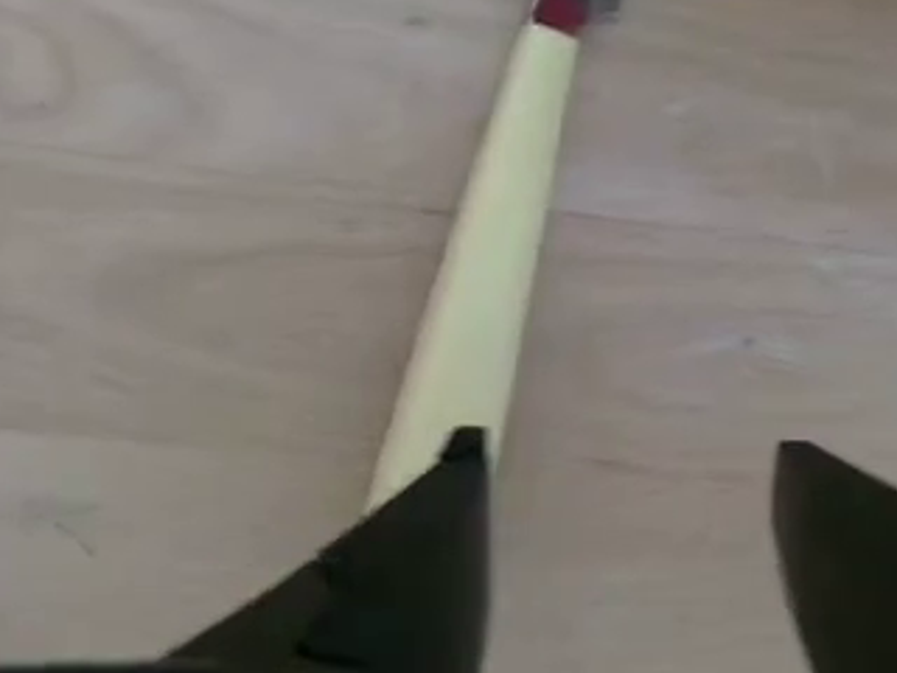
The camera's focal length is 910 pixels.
[request] What lateral offset do the fingertips have to make up to be aligned with the cream-handled knife at (466,346)?
[1] 0.024 metres to the left
[2] 0.024 metres to the right
[reply] [1] 0.024 metres to the left
[request] Would a 0.1 metres advance of the TCP along its approach vector fall short of the cream-handled knife at (466,346)?
[1] Yes
[2] No
[reply] [2] No
